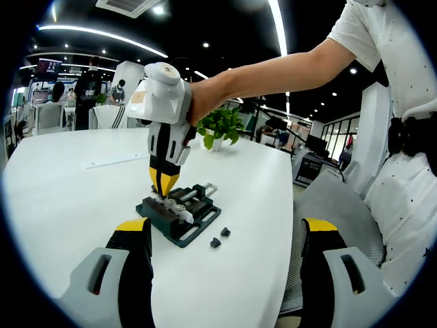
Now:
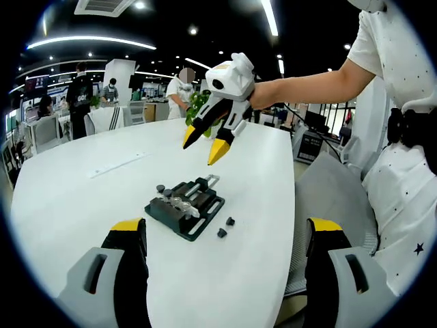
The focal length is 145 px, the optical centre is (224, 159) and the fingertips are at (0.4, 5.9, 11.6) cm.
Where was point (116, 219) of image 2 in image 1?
[108, 213]
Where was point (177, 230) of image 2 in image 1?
[168, 234]
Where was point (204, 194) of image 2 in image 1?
[200, 201]
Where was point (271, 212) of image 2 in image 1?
[268, 226]
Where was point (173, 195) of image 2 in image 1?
[167, 196]
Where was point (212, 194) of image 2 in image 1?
[208, 203]
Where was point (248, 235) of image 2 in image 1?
[243, 246]
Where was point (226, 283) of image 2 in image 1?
[216, 295]
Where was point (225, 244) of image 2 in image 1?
[219, 254]
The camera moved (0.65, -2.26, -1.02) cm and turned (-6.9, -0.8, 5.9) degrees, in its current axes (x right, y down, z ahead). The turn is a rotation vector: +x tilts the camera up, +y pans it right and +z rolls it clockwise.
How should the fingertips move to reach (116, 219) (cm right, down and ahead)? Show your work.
In image 1: (108, 213)
Lens distortion: too large to triangulate
Depth by eye ≈ 22.7 cm
Right of the camera ≈ -23.2 cm
Down from the camera ≈ 12.8 cm
Offset = (right, down, depth) − fingertips = (-23.2, 12.8, 22.7) − (0.4, 5.9, 11.6) = (-23.6, 6.9, 11.1) cm
Between the fingers? no
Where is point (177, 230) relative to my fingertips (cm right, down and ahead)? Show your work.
In image 1: (168, 234)
Lens distortion: too large to triangulate
Depth by eye ≈ 23.6 cm
Right of the camera ≈ -8.7 cm
Down from the camera ≈ 13.2 cm
Offset = (right, down, depth) − fingertips = (-8.7, 13.2, 23.6) − (0.4, 5.9, 11.6) = (-9.1, 7.3, 12.0) cm
Between the fingers? no
